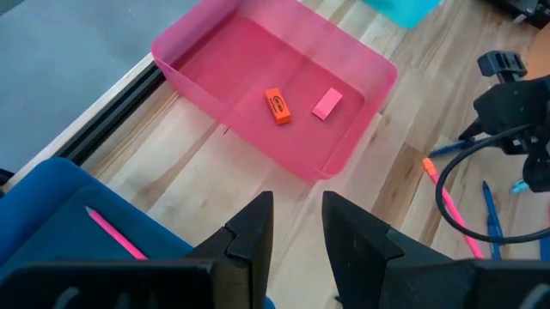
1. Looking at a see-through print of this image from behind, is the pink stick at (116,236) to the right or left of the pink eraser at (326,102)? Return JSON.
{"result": "right"}
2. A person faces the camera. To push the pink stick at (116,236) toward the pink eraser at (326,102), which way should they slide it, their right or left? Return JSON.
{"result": "left"}
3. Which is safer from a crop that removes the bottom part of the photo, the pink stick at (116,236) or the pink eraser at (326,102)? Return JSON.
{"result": "the pink eraser"}
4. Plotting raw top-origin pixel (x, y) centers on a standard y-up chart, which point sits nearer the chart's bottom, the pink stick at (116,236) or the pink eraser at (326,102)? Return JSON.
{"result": "the pink eraser"}
